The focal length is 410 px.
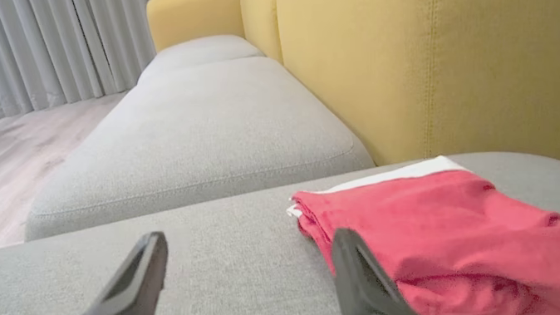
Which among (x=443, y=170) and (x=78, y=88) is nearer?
(x=443, y=170)

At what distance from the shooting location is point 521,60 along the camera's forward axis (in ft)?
1.838

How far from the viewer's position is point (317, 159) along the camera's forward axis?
0.614 meters

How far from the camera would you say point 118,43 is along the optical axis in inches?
135.92

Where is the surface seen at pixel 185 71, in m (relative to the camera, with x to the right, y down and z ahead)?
(-0.321, -0.290, 1.408)

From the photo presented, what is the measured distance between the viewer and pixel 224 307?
25.4 cm

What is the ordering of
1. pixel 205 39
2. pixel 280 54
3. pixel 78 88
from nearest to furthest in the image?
pixel 280 54 < pixel 205 39 < pixel 78 88

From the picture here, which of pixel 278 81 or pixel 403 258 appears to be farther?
pixel 278 81

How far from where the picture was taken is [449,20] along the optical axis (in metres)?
0.545

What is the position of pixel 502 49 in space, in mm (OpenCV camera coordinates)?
(276, -133, 553)

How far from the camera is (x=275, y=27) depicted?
1633 mm

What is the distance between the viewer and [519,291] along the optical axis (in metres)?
0.218

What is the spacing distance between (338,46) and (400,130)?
11.33 inches

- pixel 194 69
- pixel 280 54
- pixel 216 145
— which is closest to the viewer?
pixel 216 145

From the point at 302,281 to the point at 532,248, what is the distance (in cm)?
13.4

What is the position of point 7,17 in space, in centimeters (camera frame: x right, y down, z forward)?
(-217.5, -112.2, 322.2)

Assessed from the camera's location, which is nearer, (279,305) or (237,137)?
(279,305)

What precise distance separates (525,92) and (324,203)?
42.4 centimetres

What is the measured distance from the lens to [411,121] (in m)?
0.619

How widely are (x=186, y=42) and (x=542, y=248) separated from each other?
2.503m

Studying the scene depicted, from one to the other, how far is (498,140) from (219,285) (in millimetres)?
481

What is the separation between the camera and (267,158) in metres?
0.612

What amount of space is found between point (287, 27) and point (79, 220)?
1.036 meters
